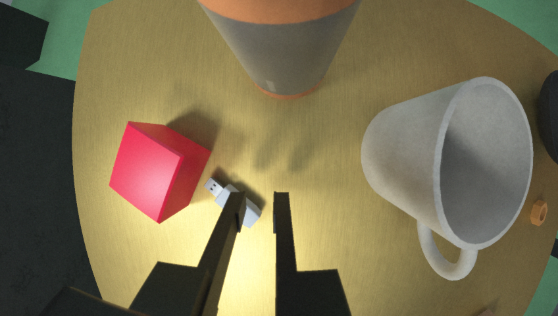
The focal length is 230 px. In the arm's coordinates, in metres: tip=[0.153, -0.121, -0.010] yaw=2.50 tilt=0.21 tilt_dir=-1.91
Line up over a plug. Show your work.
Plug: pixel (223, 195)
Going straight down, the gripper lands at: (265, 190)
Offset right in the image ≈ -0.026 m
Offset up in the image ≈ -0.002 m
Image right, in the arm's axes = (cos(yaw), sin(yaw)) = (cos(2.50), sin(2.50)) = (-0.801, 0.598)
Image up, in the arm's axes = (-sin(yaw), cos(yaw)) = (-0.598, -0.801)
Move = offset right * image right + offset up * image up = -0.026 * (-0.801, 0.598) + (-0.002) * (-0.598, -0.801) = (0.022, -0.014) m
Target = tip + move = (0.153, -0.121) + (0.022, -0.014) = (0.175, -0.135) m
Length of the move = sqrt(0.022^2 + (-0.014)^2) = 0.026 m
Lined up before the move (within 0.02 m)? 0.026 >= 0.02, so no
